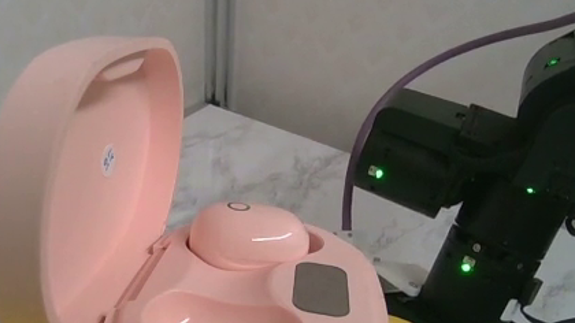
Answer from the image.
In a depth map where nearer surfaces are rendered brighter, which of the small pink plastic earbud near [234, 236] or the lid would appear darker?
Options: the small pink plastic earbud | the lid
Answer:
the small pink plastic earbud
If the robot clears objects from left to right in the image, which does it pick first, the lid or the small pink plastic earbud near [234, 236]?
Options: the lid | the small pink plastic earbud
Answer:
the lid
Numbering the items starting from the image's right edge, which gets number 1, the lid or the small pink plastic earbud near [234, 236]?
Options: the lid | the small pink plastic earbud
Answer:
the small pink plastic earbud
